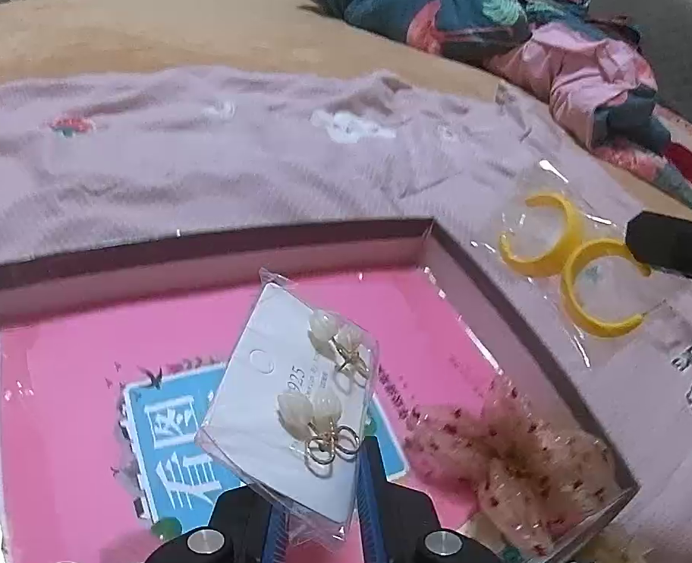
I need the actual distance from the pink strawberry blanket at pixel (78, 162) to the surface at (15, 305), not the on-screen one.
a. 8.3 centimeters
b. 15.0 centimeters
b
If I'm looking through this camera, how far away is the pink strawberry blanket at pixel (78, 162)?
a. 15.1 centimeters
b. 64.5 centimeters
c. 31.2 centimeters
c
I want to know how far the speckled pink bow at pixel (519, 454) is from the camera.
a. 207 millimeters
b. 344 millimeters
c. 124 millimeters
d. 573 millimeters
a
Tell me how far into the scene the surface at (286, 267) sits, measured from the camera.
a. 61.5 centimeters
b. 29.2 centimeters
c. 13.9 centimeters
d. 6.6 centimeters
b
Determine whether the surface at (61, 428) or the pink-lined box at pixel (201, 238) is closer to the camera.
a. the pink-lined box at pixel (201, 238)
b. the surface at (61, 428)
b
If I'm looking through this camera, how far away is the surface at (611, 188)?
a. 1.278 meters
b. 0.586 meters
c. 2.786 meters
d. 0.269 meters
b
